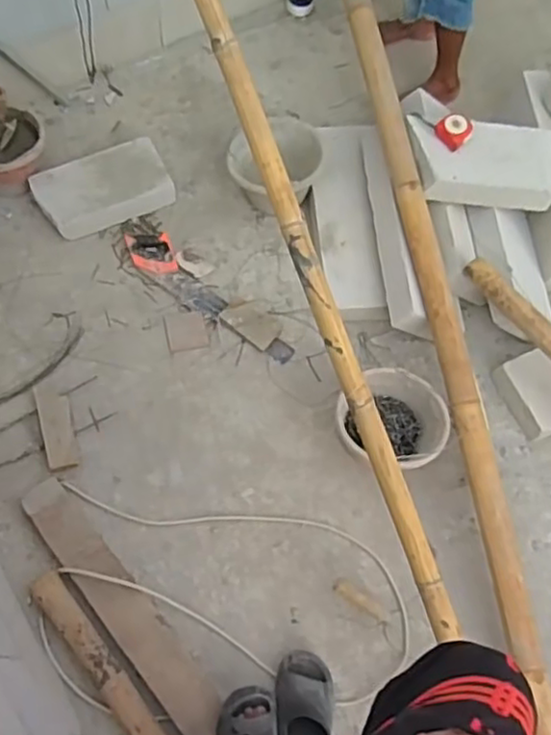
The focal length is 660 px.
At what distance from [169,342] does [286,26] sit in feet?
3.71

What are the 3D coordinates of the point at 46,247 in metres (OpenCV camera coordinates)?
(-0.592, -0.308, 1.695)

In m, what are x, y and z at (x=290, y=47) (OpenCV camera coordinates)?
(0.043, -0.976, 2.094)

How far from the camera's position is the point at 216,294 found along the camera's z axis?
5.612ft

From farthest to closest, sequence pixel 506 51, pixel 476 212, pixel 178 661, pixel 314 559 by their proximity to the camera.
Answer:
pixel 506 51
pixel 476 212
pixel 314 559
pixel 178 661

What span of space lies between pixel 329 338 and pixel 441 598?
1.612 ft

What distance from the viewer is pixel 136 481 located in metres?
1.50

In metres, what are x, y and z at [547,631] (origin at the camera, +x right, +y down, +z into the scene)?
(0.578, 0.564, 1.433)

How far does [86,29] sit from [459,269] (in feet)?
3.62

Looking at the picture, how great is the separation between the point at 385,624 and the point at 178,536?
487 millimetres

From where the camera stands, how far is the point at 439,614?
1.15 m

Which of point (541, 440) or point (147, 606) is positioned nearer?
point (147, 606)

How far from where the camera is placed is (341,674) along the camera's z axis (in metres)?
1.38

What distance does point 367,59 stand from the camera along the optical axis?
5.703 ft

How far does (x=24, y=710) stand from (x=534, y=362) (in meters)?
1.26

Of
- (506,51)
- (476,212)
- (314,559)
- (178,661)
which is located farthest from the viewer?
(506,51)

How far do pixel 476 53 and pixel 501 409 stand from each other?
3.780ft

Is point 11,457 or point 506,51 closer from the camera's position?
point 11,457

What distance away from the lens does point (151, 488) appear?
1499 millimetres

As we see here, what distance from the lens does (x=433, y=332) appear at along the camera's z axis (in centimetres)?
155.5

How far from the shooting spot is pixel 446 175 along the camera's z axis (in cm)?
164.4

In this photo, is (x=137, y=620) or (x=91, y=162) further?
(x=91, y=162)

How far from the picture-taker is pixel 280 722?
1257mm
